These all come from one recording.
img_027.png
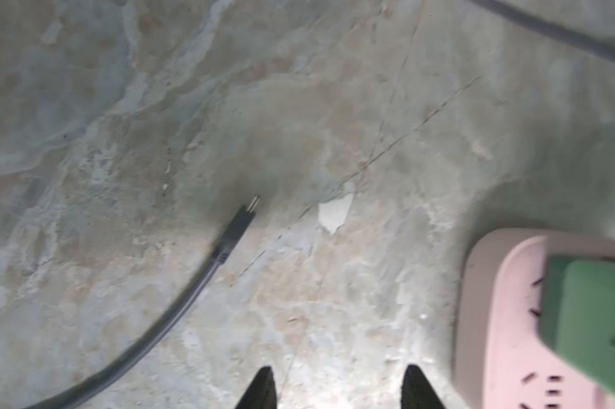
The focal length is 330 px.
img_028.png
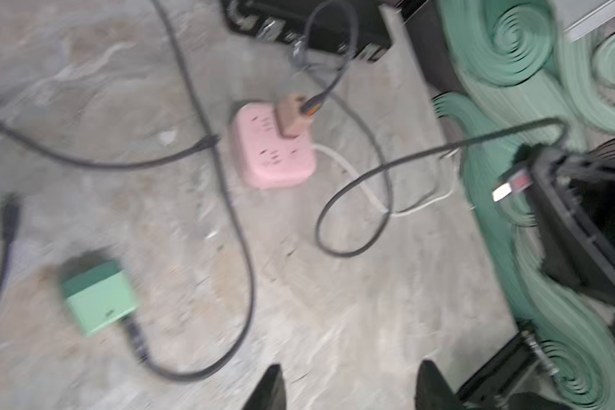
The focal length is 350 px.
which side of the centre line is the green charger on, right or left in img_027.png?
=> right
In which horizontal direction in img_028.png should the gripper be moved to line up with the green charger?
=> left
